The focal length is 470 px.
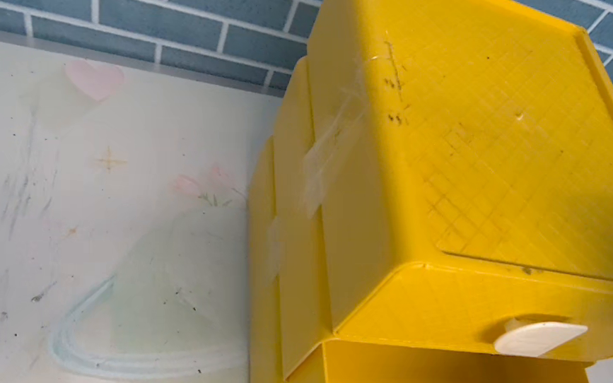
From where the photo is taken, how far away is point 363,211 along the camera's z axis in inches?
8.45

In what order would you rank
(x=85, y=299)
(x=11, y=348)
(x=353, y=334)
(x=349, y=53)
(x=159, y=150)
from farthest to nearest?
(x=159, y=150) → (x=85, y=299) → (x=11, y=348) → (x=349, y=53) → (x=353, y=334)

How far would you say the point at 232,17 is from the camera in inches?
20.38

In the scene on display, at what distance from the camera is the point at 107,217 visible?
15.44 inches

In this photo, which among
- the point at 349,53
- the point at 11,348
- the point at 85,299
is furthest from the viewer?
the point at 85,299

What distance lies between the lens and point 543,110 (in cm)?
28.2

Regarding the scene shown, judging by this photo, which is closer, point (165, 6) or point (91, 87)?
point (91, 87)

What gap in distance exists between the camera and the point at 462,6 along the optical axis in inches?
12.17

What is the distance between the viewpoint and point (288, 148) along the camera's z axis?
0.35 m

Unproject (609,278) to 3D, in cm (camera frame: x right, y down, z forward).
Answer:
(14.0, 3.9, 22.1)

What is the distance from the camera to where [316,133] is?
0.30m

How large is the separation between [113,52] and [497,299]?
0.47m

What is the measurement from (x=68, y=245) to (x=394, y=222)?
28.3 cm

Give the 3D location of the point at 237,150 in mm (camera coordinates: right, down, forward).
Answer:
(-70, -34, 486)

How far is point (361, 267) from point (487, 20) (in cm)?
18.8

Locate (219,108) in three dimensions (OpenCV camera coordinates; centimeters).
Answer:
(-9.1, -7.6, 50.8)

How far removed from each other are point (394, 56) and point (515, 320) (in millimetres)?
136

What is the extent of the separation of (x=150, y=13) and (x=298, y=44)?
15.6 cm

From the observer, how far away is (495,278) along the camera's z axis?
19.1cm

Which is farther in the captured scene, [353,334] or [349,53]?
[349,53]

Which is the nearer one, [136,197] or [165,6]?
[136,197]

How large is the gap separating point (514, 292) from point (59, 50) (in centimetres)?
48.3

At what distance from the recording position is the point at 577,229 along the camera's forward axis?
0.23 m
